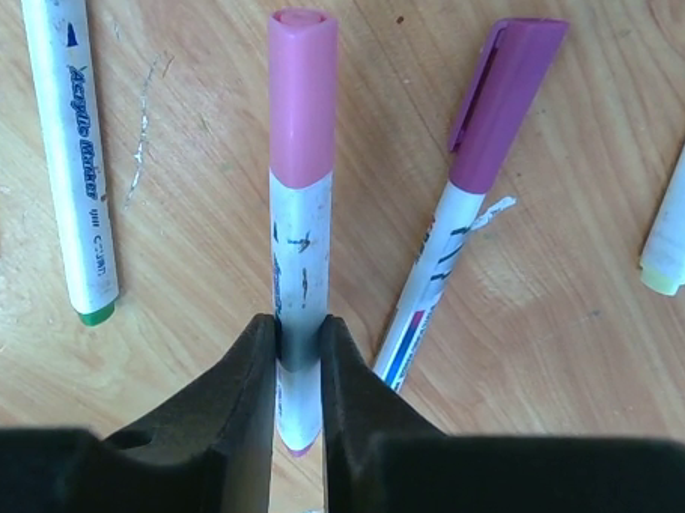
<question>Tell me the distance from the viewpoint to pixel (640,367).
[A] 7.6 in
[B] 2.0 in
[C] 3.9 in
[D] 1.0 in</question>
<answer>A</answer>
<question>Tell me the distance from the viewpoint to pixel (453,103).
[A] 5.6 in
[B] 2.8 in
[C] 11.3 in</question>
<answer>A</answer>
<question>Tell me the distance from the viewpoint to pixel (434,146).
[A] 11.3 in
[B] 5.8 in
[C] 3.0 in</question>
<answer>B</answer>
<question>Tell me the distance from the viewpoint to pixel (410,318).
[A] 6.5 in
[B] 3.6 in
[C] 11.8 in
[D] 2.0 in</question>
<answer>A</answer>
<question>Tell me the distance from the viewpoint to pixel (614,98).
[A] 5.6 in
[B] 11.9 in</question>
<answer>A</answer>
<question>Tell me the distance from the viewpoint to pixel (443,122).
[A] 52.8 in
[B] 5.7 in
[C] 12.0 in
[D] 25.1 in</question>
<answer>B</answer>
